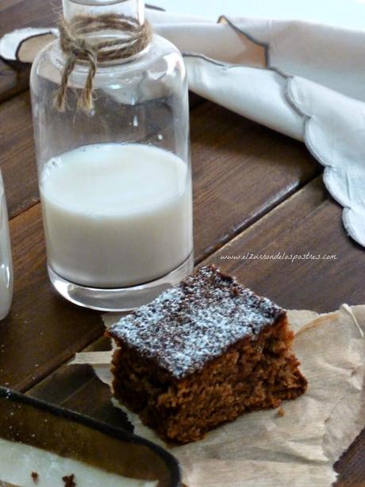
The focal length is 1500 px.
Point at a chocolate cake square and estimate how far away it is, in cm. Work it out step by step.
Location: (203, 357)
Edge pixels: (114, 376), (292, 338)
Size in the image = √((292 − 114)² + (376 − 338)²) = 182 px
Real size ≈ 7.2 cm
Depth = focal length × real size / size in the image = 1500 × 7.2 / 182 = 59.3 cm
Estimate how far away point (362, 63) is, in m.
0.812
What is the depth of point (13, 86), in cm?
81.5
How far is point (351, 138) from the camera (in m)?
0.764
